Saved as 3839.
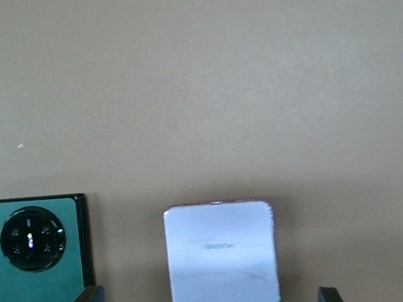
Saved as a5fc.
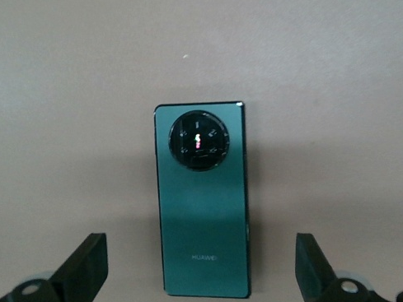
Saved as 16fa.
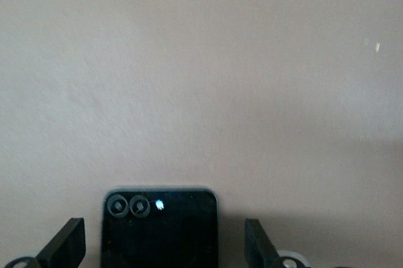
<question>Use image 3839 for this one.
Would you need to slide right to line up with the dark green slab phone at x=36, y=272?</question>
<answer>No.</answer>
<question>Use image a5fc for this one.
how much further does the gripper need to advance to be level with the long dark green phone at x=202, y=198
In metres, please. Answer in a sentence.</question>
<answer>In the gripper's forward direction, the gap from the tips to the long dark green phone at x=202, y=198 measures 0.084 metres.</answer>
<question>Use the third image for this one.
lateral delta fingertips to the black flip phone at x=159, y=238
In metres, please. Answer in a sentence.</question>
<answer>For the fingers to line up with the black flip phone at x=159, y=238, the hand should shift 0.003 metres left.</answer>
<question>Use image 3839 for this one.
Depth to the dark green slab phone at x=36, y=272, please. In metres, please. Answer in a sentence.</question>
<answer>The dark green slab phone at x=36, y=272 sits 0.255 metres from the camera.</answer>
